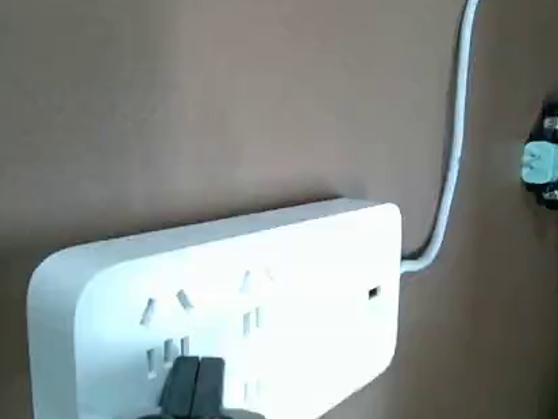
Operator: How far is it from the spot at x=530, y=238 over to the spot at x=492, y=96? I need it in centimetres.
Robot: ~22.4 cm
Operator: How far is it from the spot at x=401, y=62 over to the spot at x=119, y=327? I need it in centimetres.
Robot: ~24.4 cm
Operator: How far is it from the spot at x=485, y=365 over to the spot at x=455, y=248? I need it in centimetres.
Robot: ~16.8 cm
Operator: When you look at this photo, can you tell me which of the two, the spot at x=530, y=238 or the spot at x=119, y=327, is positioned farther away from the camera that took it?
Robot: the spot at x=530, y=238
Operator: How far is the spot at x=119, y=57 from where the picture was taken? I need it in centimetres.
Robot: ~16.1 cm
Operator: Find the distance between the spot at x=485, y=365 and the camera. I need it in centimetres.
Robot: ~52.2 cm
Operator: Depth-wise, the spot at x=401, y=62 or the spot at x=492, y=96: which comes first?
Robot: the spot at x=401, y=62
